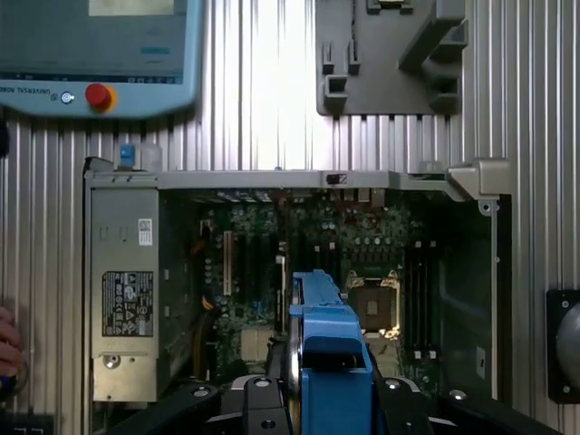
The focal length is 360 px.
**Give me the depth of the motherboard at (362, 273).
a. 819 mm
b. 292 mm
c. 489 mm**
c

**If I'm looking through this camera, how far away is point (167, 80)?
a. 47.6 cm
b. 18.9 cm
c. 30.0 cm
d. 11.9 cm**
a

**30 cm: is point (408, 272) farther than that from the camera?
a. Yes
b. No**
a

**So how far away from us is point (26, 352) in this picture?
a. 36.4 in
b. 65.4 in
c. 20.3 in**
c

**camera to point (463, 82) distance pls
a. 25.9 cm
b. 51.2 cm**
b

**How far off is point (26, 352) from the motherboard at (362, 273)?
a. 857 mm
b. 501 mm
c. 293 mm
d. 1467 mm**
b

